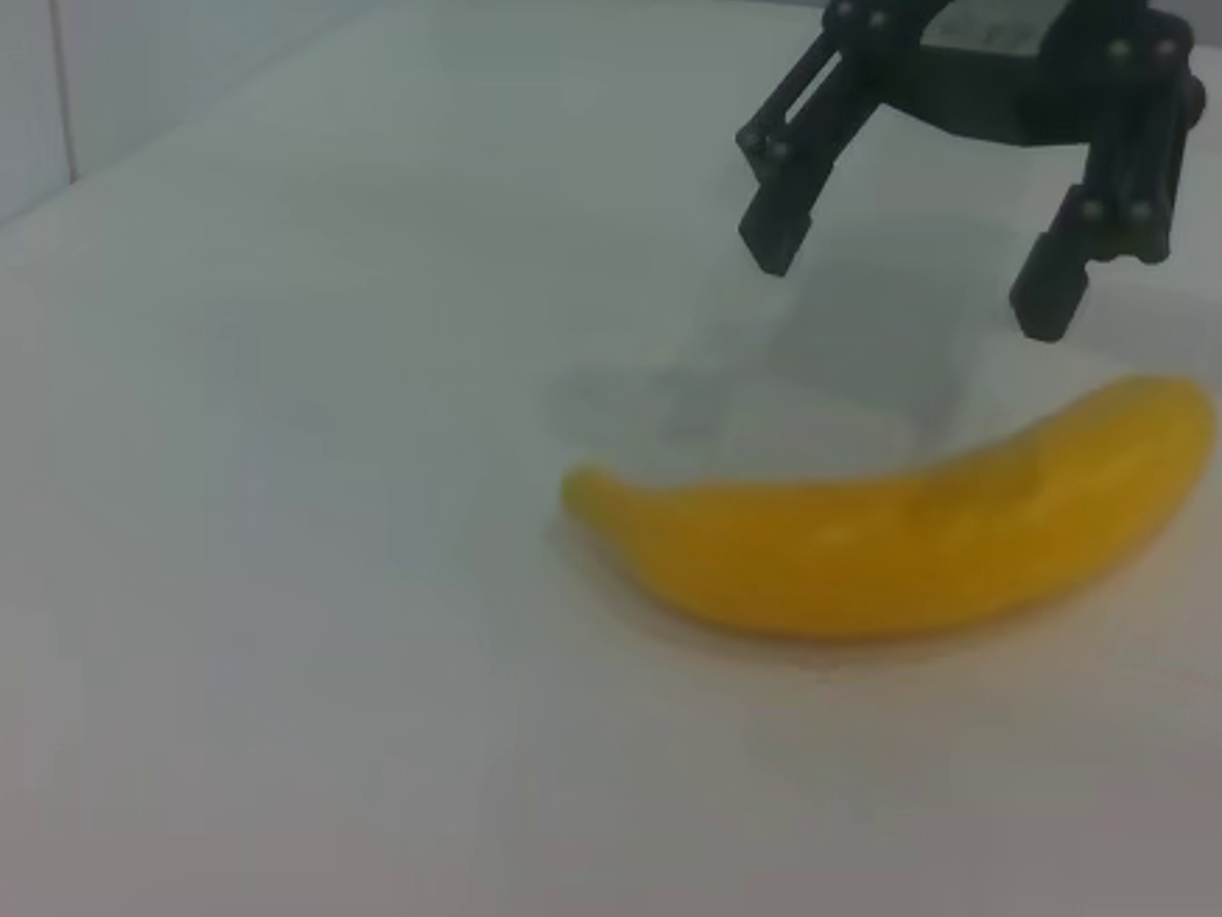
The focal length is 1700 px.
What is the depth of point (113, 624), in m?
0.43
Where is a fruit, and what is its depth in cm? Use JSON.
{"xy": [918, 524], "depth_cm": 40.6}
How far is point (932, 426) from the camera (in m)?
0.50
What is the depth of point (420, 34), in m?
0.87
